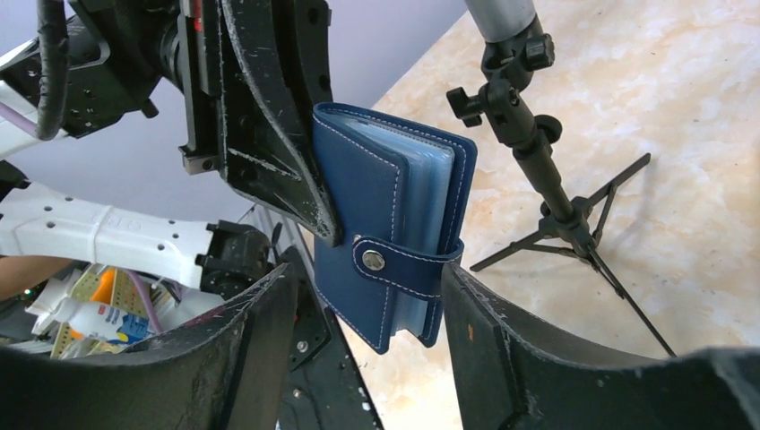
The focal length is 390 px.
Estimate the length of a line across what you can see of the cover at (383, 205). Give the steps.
True size ≈ 10.9 cm
Edges: (363, 340), (397, 117)
Apparent size = √((397 - 363)² + (340 - 117)²) = 226 px
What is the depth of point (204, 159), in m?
0.212
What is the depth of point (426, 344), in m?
0.189
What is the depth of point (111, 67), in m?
0.246
